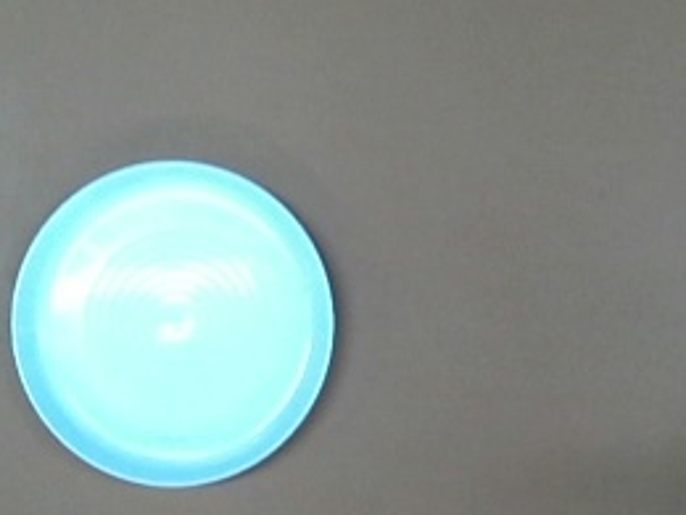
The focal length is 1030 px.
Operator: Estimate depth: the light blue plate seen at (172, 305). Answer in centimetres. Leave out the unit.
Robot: 59.6
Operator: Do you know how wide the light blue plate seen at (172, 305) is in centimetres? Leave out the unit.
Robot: 18.6
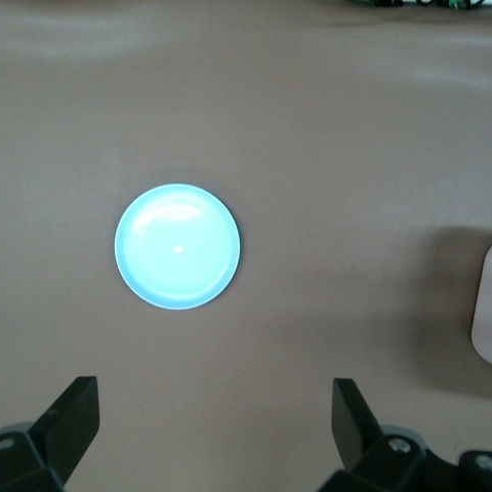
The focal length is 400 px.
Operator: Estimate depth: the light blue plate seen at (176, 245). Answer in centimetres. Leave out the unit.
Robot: 59.9
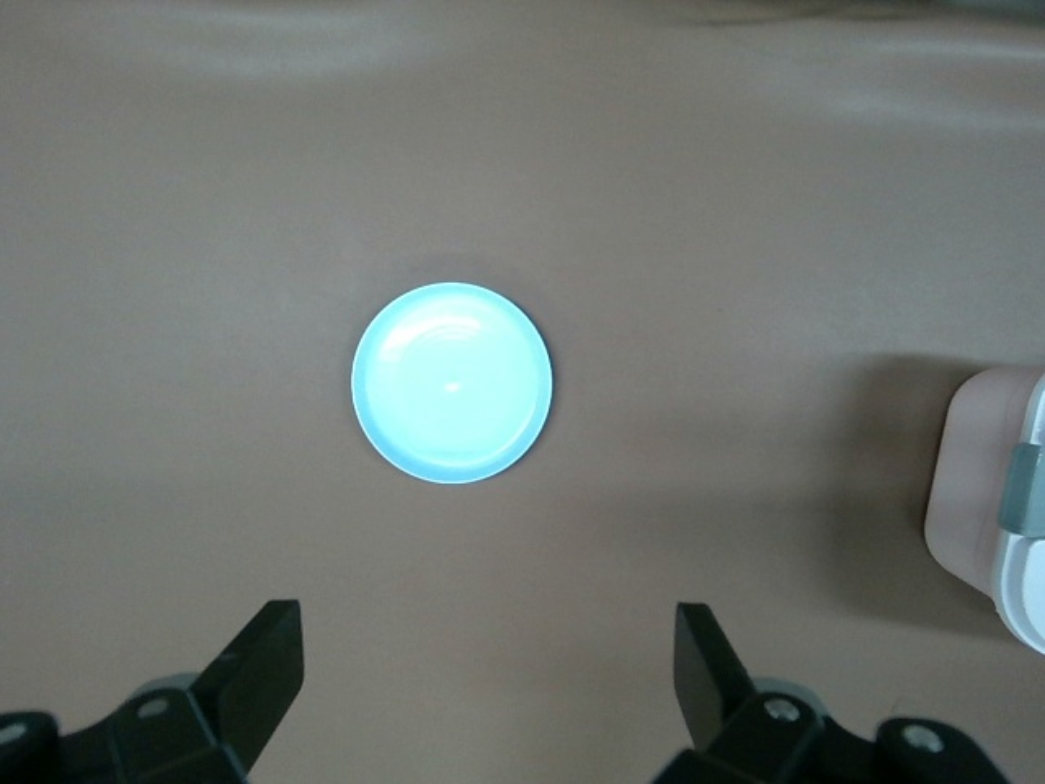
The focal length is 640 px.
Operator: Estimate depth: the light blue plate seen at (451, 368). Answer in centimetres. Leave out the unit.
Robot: 59.5
